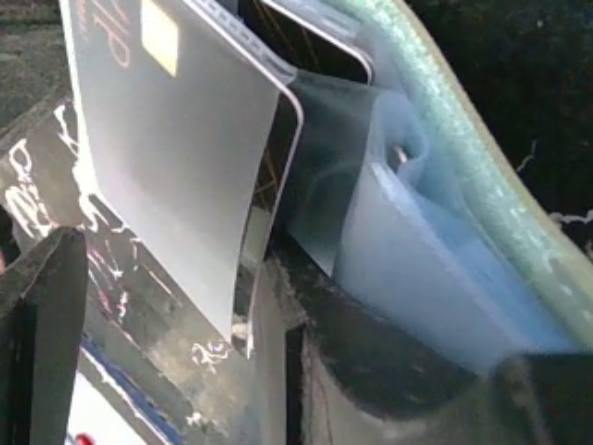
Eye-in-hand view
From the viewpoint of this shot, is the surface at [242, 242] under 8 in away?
yes
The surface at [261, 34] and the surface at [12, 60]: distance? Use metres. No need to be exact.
0.06 m
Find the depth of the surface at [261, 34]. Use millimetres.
Approximately 110 mm.
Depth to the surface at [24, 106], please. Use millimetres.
It's 154 mm away.
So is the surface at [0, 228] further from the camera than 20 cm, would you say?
yes
